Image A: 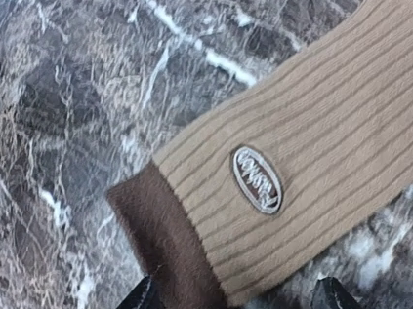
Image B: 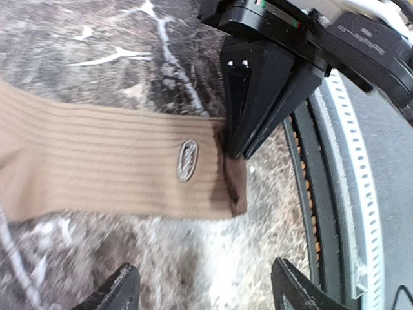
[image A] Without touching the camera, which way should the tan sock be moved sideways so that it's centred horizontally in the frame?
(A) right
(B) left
B
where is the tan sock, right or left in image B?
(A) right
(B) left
B
